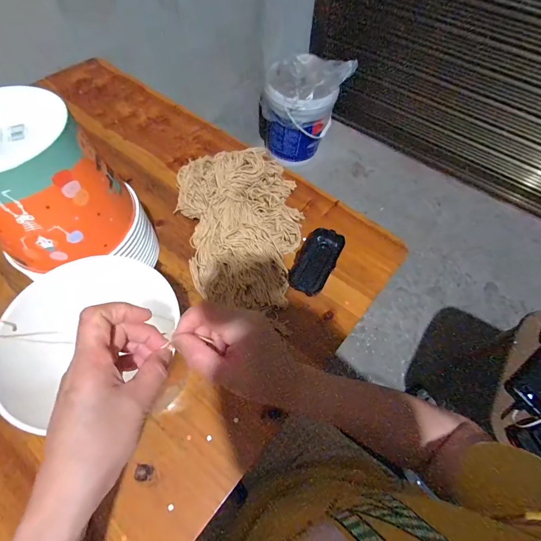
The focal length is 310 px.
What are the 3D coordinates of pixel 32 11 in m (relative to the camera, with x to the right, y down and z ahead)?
(-0.521, -0.567, 0.673)

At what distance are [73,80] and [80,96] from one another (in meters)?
0.070

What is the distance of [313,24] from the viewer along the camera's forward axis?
4.660ft

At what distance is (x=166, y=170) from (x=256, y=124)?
103.0 cm

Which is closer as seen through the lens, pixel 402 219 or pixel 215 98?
pixel 215 98

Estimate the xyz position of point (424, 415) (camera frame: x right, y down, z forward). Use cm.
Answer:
(16.6, 15.6, 33.2)

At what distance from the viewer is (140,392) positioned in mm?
222

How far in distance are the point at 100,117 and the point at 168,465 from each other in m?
0.652

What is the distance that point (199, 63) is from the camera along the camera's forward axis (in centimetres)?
120.7

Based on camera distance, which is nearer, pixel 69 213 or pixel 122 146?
pixel 69 213

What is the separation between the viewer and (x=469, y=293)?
4.192 ft

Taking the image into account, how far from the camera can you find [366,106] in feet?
4.825

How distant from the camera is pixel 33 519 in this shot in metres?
0.171

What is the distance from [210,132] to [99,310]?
1.634 feet

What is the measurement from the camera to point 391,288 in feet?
3.964

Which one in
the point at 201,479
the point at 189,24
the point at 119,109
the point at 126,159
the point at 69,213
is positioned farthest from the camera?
the point at 189,24

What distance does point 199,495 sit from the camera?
1.105 ft

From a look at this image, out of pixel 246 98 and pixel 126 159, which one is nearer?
pixel 126 159

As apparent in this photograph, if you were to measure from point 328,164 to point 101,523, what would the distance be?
148.9 cm

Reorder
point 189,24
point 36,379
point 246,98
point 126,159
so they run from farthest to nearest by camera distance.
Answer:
point 246,98
point 189,24
point 126,159
point 36,379

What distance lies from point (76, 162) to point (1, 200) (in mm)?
71

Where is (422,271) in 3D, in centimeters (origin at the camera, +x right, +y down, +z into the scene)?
(62.7, 0.3, 127.1)

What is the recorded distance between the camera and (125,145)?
1.951 ft
